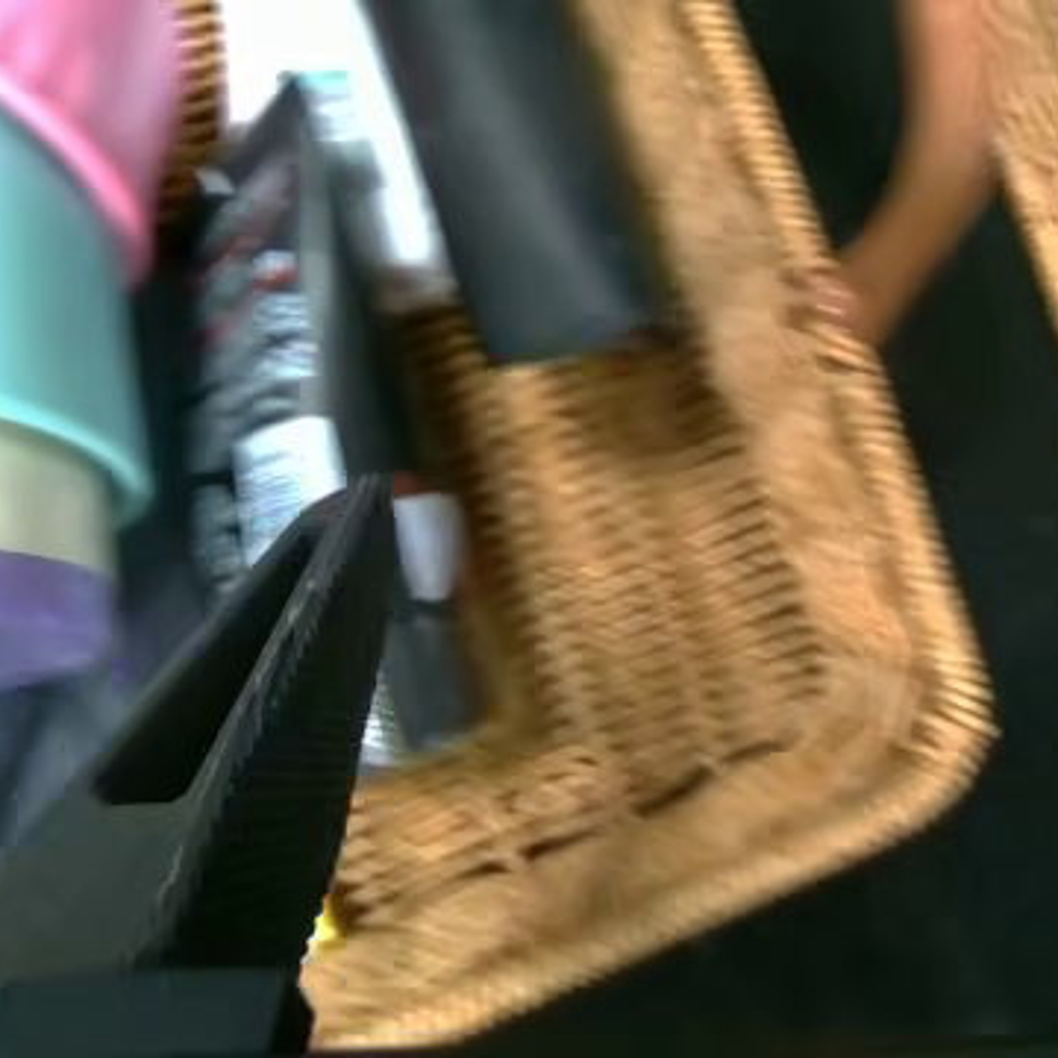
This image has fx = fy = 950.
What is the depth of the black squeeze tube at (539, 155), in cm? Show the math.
Actual size ≈ 3.7 cm
Endpoints: (433, 191), (615, 131)
Apparent size = √((615 - 433)² + (191 - 131)²) = 192 px
Depth = focal length · actual size / apparent size = 950 · 3.7 / 192 = 18.3 cm
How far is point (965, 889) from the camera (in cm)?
24.5
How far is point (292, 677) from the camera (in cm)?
9.1
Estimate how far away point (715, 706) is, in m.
0.235
